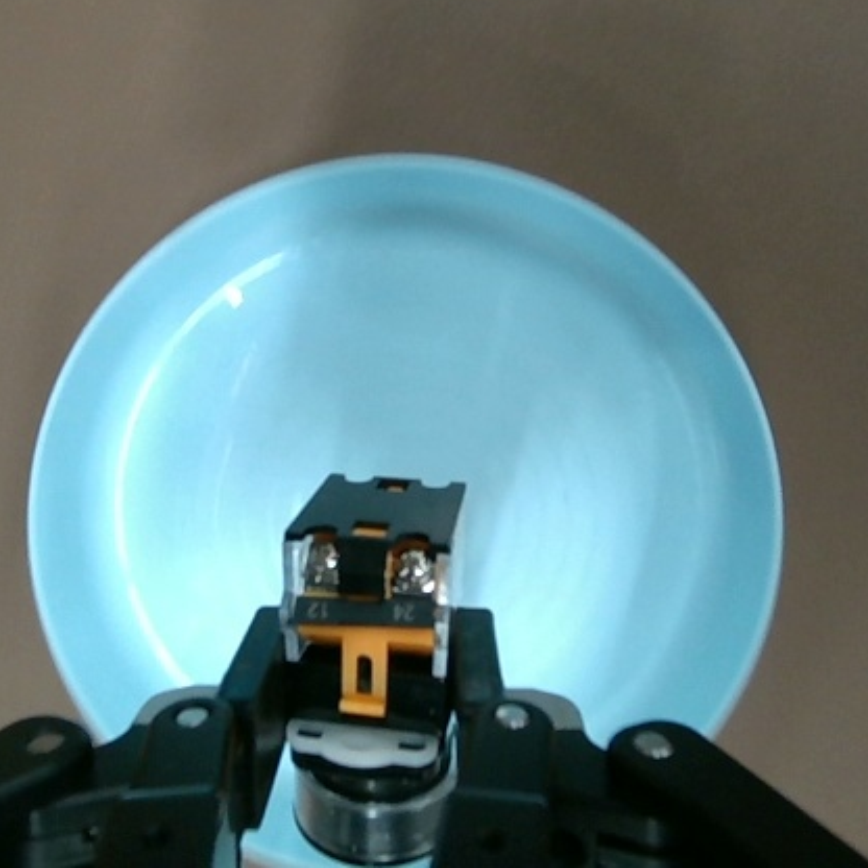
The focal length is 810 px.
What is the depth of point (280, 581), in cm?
21.5
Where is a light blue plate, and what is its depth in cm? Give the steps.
Pixel: (426, 316)
Edge pixels: (38, 444), (773, 450)
Span in the image = √((773 - 38)² + (450 - 444)²) = 735 px
True span ≈ 18.0 cm
Depth = focal length · true span / span in the image = 810 · 18.0 / 735 = 19.8 cm
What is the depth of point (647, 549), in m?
0.216
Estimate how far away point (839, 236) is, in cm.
21.4
